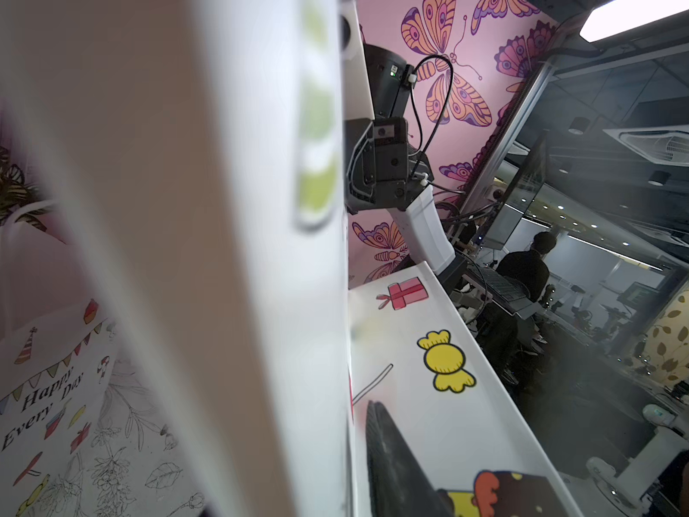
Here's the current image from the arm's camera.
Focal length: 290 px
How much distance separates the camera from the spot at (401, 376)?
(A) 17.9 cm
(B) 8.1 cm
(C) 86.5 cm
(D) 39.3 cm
A
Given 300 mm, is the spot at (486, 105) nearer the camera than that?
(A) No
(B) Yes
A
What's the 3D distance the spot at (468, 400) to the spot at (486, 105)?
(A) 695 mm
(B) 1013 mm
A
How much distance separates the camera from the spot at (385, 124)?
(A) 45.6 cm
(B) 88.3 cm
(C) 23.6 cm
C
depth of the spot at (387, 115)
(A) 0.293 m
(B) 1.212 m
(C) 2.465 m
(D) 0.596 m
A
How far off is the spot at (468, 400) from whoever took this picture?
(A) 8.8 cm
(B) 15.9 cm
B
